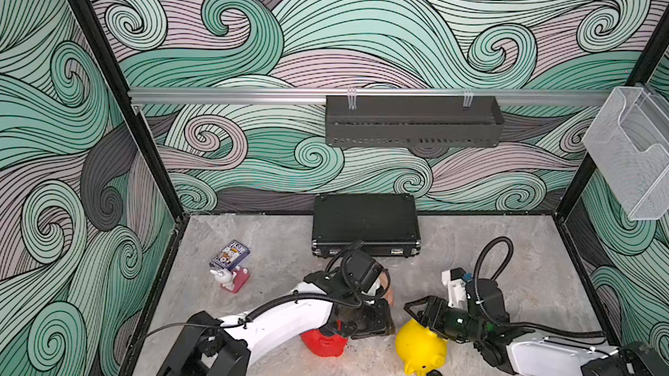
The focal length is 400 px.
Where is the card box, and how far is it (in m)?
(229, 256), 1.108 m
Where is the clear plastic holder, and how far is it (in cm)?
(639, 153), 81.3 cm
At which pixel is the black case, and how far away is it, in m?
(388, 224), 1.149 m
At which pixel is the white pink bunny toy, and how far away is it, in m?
(232, 280), 1.028 m
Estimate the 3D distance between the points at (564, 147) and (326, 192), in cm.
67.5
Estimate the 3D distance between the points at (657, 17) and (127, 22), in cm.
111.5
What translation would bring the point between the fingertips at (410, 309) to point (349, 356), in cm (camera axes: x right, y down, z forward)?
-13.9, 11.4, 3.1
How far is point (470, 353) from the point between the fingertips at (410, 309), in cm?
18.4
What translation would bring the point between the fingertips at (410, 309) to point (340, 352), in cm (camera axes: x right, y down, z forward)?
-15.9, 10.1, 1.5
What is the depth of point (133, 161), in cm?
103.7
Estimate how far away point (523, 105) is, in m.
1.017
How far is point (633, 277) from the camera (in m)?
0.983
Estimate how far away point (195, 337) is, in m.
0.485
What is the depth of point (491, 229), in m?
1.197
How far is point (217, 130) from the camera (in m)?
1.071
